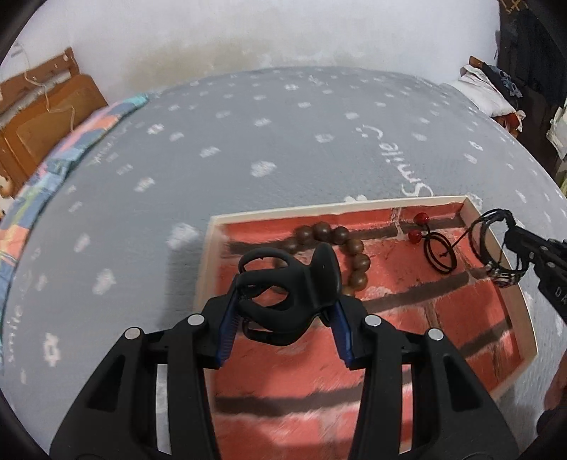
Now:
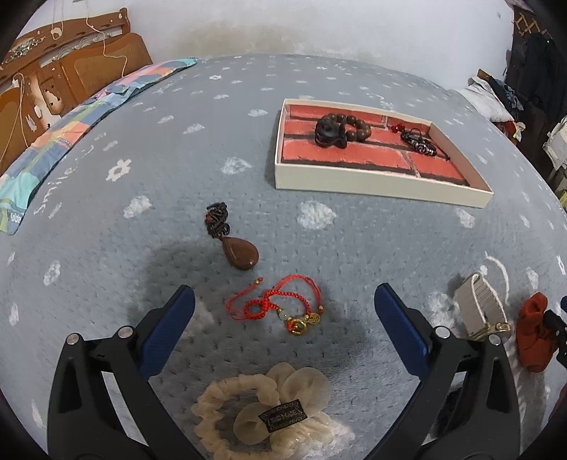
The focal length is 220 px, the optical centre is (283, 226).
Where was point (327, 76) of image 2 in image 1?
[299, 102]
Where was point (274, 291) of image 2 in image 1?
out of view
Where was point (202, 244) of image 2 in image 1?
out of view
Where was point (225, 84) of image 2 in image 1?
[162, 144]
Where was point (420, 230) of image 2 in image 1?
out of view
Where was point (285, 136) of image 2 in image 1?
hidden
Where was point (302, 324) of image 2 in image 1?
out of view
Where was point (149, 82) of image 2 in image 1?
[89, 144]
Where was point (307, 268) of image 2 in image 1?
out of view
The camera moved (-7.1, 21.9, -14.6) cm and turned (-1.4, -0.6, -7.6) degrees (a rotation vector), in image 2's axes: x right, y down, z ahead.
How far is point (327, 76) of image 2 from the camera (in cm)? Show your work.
Match in image 1: (299, 102)
Lens distortion: too large to triangulate
Depth by eye ≈ 67.9 cm
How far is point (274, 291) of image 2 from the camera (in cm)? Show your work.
Match in image 1: out of view, so can't triangulate
Depth by eye ≈ 16.5 cm
